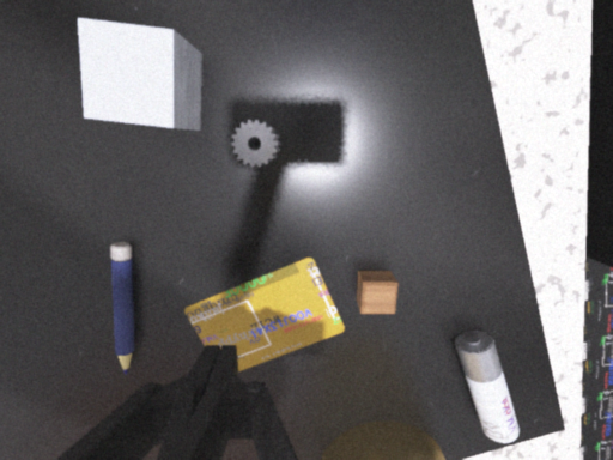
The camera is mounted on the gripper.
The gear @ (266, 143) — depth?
around 15.3 centimetres
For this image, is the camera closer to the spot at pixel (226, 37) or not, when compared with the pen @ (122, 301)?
yes
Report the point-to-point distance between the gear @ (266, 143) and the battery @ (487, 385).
around 18.6 centimetres
